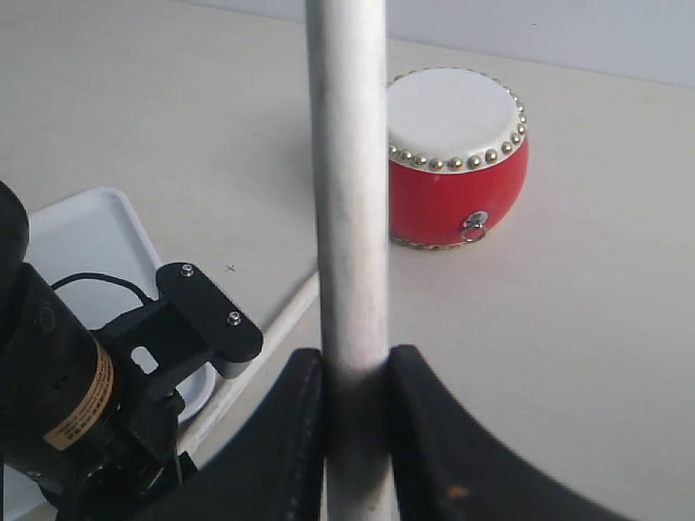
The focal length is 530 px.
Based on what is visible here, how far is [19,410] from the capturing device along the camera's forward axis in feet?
0.713

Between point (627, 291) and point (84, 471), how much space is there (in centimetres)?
38.3

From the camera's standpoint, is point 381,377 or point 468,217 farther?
point 468,217

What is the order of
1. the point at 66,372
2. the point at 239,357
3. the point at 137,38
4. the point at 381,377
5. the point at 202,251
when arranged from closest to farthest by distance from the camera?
1. the point at 381,377
2. the point at 66,372
3. the point at 239,357
4. the point at 202,251
5. the point at 137,38

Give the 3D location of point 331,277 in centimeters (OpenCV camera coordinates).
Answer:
(-0.3, 0.7, 9.8)

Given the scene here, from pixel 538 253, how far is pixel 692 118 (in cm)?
24.9

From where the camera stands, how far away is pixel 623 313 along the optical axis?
0.405 meters

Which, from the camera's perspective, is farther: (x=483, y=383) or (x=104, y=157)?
(x=104, y=157)

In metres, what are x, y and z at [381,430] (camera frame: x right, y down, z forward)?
(0.007, 0.037, 0.104)

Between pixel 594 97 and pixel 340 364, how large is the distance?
566 mm

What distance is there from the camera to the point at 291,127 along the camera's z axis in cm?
56.9

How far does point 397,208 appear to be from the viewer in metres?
0.416

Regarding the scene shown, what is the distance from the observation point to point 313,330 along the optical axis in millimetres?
413

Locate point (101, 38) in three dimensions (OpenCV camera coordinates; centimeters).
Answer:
(-31.6, -26.1, 70.1)

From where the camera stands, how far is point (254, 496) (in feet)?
0.216

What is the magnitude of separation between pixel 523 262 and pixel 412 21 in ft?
1.138

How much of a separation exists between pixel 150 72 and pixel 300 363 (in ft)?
2.059

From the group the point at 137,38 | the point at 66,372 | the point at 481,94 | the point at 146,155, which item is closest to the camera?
the point at 66,372

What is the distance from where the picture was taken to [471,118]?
0.396 m

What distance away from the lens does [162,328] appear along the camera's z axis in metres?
0.279

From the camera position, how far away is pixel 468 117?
1.304 ft

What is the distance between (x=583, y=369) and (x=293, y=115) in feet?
1.238

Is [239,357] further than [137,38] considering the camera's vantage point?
No
